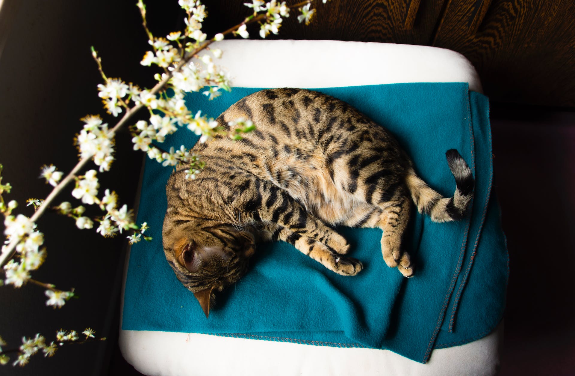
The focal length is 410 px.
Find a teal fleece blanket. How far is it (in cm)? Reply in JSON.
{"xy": [372, 293], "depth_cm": 54.2}
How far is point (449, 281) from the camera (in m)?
0.53
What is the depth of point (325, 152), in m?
0.56
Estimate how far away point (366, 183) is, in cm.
55.1
